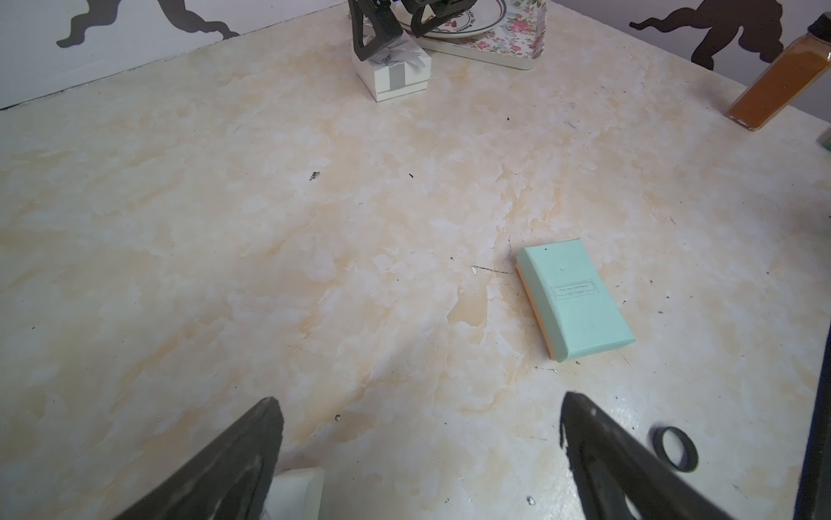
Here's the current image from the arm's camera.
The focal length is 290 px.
TCP lateral offset to the box near [581, 320] (cm; use signs: + is left) ... -11.2
the box near [581, 320] forward distance from tips along the gripper's axis (cm) ... 9.5
